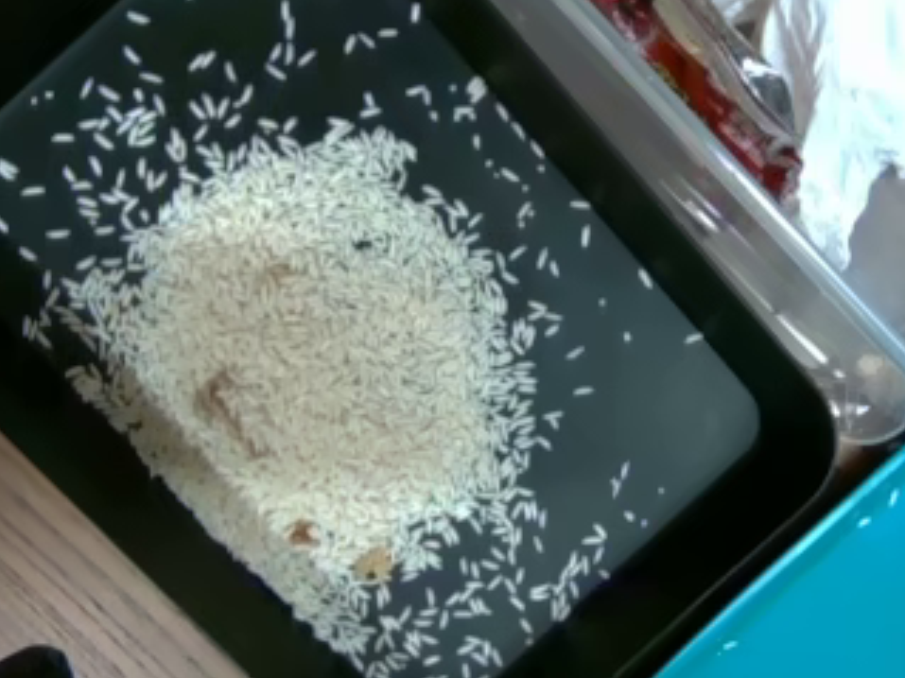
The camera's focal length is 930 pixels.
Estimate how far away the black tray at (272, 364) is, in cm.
29.5
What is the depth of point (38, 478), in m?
0.307
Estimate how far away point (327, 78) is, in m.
0.297
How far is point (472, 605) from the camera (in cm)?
32.1
